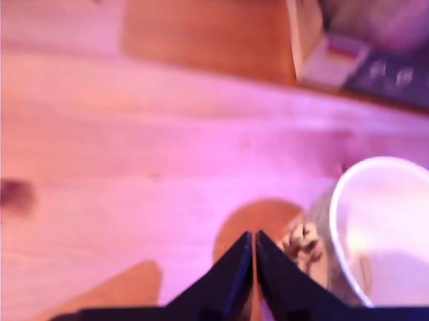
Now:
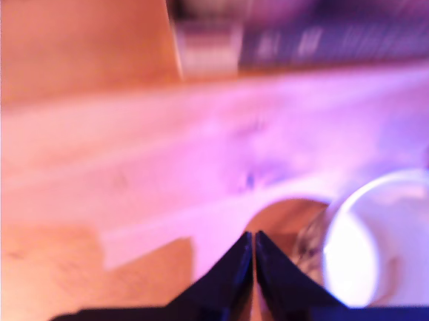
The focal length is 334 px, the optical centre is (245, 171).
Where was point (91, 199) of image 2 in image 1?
[221, 150]
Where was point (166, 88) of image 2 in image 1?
[284, 87]
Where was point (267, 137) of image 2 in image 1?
[357, 142]
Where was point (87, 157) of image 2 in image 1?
[221, 119]
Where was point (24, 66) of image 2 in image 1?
[177, 40]
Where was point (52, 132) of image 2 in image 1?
[195, 93]
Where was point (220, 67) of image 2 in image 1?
[328, 83]
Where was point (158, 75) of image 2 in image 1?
[278, 77]
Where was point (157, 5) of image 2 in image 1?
[280, 31]
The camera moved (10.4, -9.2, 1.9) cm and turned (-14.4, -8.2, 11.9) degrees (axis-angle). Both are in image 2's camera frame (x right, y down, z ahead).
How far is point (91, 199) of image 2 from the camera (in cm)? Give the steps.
Match in image 1: (221, 150)
Lens distortion: small
With the camera's turn undone = (221, 150) rotated by (14.4, 8.2, -11.9) degrees = (256, 64)
Shift in x = 256 - 91 = 165 px
Pixels from centre = 256 - 245 = 11 px
Depth = (focal length * move right - pixels from centre * move ahead) / shift = (334 * 10.4 - 11 * 1.9) / 165 = (3473.6 - 20.9) / 165 = 3452.7 / 165 = 20.9 cm
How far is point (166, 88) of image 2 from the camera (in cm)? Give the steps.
Match in image 1: (284, 87)
Lens distortion: small
With the camera's turn undone = (284, 87) rotated by (14.4, 8.2, -11.9) degrees = (310, -26)
Shift in x = 310 - 166 = 144 px
Pixels from centre = 310 - 245 = 65 px
Depth = (focal length * move right - pixels from centre * move ahead) / shift = (334 * 10.4 - 65 * 1.9) / 144 = (3473.6 - 123.5) / 144 = 3350.1 / 144 = 23.3 cm
